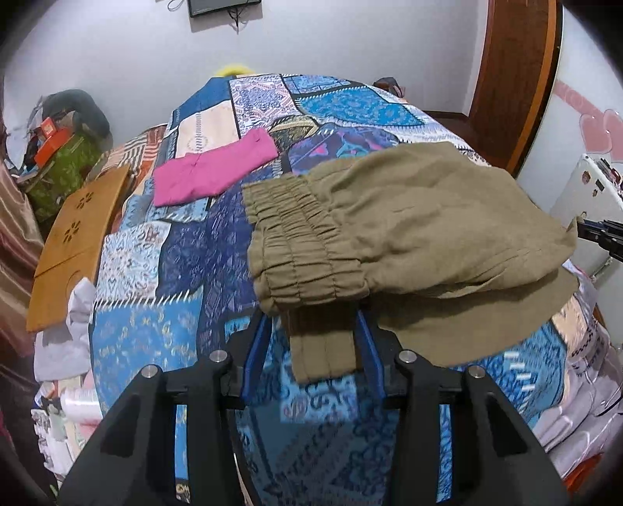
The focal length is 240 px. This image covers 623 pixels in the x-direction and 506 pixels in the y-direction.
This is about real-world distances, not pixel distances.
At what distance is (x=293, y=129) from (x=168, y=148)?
0.35 meters

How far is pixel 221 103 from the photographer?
1.778 feet

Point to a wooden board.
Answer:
(78, 241)

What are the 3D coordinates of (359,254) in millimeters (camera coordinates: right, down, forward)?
(25, 2, 124)

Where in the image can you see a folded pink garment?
[210,171]

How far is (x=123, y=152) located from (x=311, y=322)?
1.02 meters

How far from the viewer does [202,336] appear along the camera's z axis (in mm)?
183

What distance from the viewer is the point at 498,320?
12.2 centimetres

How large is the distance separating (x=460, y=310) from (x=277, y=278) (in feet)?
0.40

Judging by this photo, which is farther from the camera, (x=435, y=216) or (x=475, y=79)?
(x=475, y=79)

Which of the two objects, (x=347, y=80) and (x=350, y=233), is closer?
(x=350, y=233)

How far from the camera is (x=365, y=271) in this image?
121 millimetres

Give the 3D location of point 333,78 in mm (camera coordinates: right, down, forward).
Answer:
(69, -563, 631)

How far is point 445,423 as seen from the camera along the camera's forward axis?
3.71 inches

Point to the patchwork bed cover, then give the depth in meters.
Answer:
(187,249), 0.288 meters

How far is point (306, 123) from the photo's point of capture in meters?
0.41

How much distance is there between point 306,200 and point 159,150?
595mm

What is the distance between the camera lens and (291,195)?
6.73 inches

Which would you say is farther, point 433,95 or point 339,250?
point 433,95

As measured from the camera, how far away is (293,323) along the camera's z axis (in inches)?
5.20
